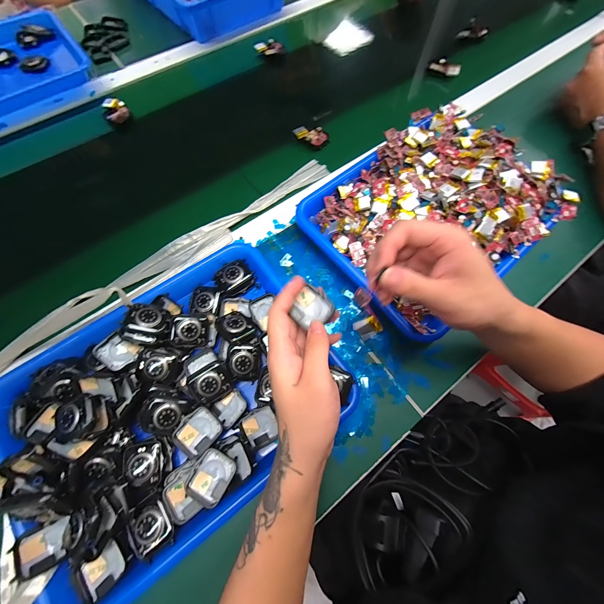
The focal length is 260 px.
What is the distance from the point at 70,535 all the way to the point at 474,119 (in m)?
0.721

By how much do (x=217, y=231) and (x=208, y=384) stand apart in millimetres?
205

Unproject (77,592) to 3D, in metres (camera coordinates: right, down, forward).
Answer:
(-0.194, 0.251, 0.228)

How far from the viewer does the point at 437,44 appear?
911 mm

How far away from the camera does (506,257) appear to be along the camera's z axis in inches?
13.35

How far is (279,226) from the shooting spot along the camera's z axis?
387 mm

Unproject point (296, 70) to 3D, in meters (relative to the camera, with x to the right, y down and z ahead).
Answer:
(-0.022, -0.866, 0.991)

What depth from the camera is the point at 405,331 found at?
31.0 centimetres

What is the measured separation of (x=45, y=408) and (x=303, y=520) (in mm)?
265

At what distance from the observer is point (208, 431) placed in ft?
0.913

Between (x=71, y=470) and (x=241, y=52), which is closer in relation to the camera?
(x=71, y=470)

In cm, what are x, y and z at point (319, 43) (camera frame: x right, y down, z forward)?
(7.0, -103.6, 106.1)

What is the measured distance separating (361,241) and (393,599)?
393 mm

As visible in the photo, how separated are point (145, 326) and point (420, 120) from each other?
0.499m

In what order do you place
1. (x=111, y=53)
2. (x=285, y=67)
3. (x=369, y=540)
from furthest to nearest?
(x=285, y=67) > (x=111, y=53) > (x=369, y=540)

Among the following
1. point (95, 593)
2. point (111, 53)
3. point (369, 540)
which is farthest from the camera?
point (111, 53)

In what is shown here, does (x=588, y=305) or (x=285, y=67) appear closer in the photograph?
(x=588, y=305)

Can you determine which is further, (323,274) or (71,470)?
(323,274)

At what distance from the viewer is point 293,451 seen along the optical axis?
0.644 ft

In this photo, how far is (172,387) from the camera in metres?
0.288

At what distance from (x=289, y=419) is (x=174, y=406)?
0.485 ft

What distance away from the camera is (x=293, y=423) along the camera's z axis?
0.195 meters

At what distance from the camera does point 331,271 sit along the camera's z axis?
0.364 metres
